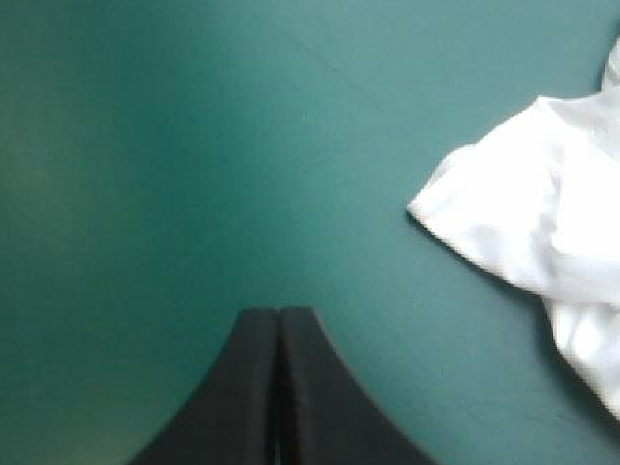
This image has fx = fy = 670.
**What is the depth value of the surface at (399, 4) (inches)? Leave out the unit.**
16.1

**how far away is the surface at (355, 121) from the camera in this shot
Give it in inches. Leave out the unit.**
15.5

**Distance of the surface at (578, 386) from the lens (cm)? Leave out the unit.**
34.8

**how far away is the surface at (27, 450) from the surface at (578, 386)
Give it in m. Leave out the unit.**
0.286

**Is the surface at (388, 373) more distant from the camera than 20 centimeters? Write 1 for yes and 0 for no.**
1

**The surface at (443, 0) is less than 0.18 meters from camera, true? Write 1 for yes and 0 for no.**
0

